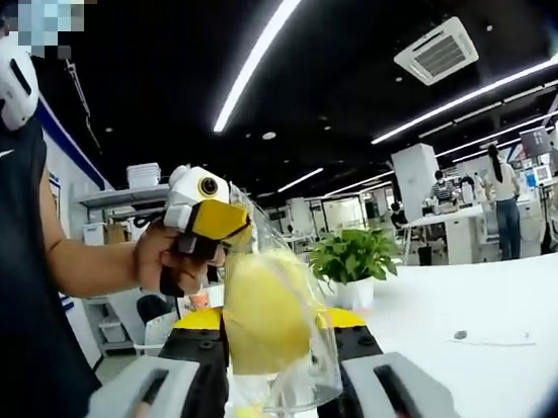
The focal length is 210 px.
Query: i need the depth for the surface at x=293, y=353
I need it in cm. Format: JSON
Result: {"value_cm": 7.3}
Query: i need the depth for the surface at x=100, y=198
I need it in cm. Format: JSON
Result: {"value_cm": 178.4}
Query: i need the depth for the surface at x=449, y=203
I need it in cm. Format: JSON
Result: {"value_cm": 307.2}
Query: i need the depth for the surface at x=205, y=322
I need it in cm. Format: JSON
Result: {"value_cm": 8.5}
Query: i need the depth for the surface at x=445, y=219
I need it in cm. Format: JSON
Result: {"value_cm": 234.5}
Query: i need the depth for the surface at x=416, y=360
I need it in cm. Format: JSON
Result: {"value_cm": 31.9}
